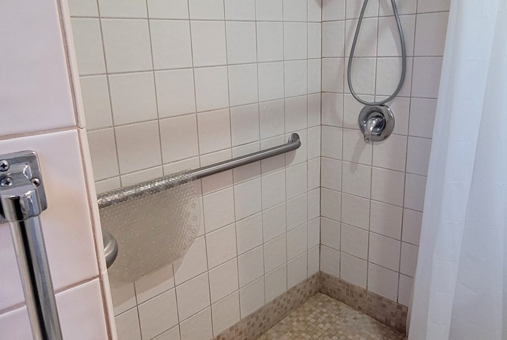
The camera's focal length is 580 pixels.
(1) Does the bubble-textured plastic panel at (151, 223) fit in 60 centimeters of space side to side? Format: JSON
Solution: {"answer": true}
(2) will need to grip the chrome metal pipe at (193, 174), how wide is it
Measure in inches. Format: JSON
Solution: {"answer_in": 1.1}
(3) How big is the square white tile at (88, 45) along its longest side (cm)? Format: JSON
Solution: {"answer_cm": 15.5}
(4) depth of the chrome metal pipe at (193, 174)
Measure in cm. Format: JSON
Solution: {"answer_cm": 181.8}
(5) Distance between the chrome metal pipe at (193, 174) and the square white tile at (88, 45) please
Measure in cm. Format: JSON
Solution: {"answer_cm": 49.5}
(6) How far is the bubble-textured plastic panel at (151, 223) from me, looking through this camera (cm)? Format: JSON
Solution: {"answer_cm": 174.6}
